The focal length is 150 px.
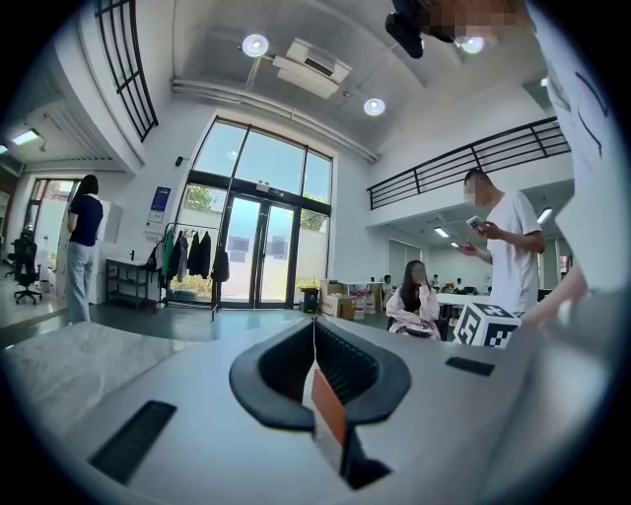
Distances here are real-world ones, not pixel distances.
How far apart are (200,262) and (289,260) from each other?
1813 mm

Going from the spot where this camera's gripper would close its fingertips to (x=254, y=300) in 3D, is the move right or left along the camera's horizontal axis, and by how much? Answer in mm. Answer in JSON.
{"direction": "left", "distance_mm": 1257}

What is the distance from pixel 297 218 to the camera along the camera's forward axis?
3.469m

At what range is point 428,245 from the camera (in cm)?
628.6

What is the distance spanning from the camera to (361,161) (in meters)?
4.328

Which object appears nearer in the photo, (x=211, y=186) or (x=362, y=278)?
(x=211, y=186)

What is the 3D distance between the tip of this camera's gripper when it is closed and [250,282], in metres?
3.157

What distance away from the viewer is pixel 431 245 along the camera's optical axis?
6.306 metres

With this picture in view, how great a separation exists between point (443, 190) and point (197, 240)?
4844mm

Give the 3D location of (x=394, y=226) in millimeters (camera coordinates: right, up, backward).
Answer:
(2649, 769, -4508)

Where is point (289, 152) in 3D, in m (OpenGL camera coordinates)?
(-0.668, 2.602, -3.521)

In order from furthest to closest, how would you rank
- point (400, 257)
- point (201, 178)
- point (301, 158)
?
point (400, 257) > point (301, 158) > point (201, 178)

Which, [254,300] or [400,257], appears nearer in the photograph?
[254,300]

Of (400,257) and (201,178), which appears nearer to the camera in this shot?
(201,178)

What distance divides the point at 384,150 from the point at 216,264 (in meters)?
5.358

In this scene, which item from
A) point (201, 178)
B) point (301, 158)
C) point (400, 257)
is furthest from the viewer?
point (400, 257)

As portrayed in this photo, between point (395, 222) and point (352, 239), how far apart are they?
1301 millimetres

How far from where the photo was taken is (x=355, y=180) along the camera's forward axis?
412.2 centimetres

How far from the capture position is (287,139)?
3438mm

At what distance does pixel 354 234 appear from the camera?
12.974ft

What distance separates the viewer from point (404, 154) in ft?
10.781

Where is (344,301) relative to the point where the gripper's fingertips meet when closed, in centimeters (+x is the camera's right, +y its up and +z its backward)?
(56.1, -92.4, -257.4)

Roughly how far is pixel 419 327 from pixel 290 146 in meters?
4.550

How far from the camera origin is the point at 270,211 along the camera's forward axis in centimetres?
319.3

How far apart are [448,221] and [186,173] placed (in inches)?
243.19

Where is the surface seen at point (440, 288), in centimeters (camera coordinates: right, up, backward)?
(602.2, -186.5, -573.8)

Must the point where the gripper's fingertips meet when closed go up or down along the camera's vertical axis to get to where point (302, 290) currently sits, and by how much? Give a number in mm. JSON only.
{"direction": "down", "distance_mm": 840}
